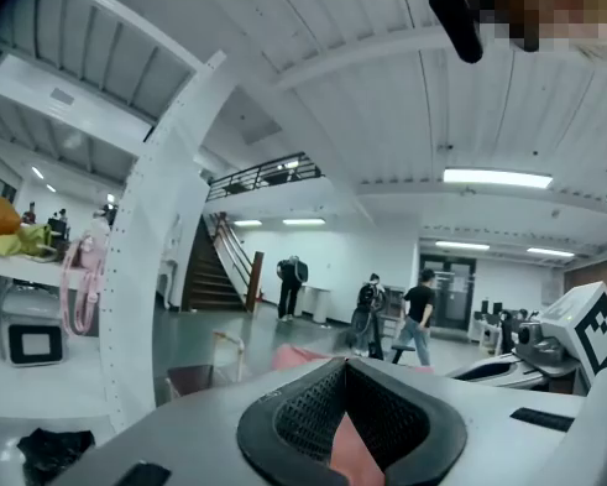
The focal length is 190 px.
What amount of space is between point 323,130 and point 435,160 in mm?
1453

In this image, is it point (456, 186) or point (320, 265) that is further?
point (320, 265)

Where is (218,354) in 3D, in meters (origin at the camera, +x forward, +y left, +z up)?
(1.261, 0.683, -0.818)

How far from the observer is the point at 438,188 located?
87.84 inches

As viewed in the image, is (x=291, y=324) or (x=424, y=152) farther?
(x=291, y=324)

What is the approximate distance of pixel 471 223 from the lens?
9.751 feet

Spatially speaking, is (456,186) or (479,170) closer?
(479,170)

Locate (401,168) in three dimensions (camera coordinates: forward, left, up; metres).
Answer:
(2.361, -1.330, 1.091)

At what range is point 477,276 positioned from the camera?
364.5cm

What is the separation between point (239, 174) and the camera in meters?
5.614

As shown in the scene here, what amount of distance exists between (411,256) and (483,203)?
5.569 feet

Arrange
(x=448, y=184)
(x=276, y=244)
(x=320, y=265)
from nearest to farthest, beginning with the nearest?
(x=448, y=184), (x=320, y=265), (x=276, y=244)

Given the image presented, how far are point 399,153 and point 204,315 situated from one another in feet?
12.466

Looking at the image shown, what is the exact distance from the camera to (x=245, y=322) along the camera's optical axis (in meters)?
3.021

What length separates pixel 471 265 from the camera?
3936mm

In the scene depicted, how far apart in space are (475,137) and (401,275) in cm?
269.9

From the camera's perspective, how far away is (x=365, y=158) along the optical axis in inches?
95.39

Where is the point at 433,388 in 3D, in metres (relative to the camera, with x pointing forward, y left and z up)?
(0.049, -0.049, -0.057)

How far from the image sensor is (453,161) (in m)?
1.828

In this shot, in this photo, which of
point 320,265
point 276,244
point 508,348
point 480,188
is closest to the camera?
point 508,348

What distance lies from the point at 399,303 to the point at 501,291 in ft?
10.817

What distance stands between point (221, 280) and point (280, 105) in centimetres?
350.2

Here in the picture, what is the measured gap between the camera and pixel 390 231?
3.755 m
